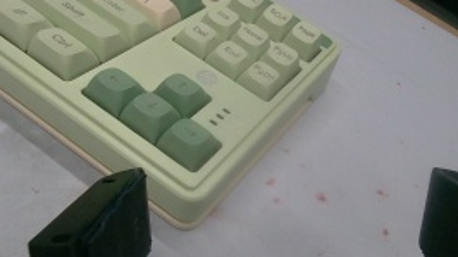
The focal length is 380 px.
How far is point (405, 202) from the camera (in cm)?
20.9
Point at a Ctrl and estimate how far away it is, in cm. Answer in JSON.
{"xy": [57, 50], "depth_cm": 14.9}
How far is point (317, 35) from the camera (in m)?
0.206
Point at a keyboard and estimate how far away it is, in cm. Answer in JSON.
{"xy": [164, 66], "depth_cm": 17.2}
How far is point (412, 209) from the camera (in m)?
0.207
